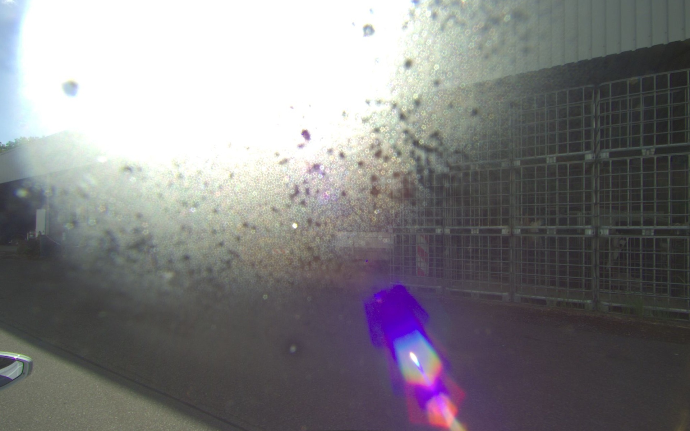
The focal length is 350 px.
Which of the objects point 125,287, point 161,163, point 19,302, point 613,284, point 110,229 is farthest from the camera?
point 161,163

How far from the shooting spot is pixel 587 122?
556 centimetres

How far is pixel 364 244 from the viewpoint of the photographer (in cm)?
951

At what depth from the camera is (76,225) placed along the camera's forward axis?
1710 cm

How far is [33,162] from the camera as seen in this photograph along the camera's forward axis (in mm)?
18687

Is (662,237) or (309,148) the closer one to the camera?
(662,237)

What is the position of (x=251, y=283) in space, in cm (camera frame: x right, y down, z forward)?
(-229, 144, 854)

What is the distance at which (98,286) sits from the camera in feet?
27.4

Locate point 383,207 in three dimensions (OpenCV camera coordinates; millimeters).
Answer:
(2254, -842, 21099)

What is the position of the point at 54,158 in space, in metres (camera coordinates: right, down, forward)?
(-14.13, -2.97, 17.10)

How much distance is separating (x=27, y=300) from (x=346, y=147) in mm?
12534

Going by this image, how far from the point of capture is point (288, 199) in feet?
44.9

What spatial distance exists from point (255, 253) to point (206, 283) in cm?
244

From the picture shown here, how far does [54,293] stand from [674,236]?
11.8 m

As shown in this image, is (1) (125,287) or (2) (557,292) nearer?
(2) (557,292)

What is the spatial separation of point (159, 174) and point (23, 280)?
56.9 ft

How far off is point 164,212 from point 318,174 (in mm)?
10436

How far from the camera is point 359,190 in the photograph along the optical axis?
80.4 feet

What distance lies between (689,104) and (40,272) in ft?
51.6

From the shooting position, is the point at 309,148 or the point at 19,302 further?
the point at 309,148

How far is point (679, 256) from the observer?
6135mm

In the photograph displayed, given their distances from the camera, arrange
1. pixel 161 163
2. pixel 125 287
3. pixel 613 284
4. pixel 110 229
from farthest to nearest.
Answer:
pixel 161 163
pixel 110 229
pixel 125 287
pixel 613 284

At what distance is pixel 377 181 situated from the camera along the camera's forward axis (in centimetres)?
2360
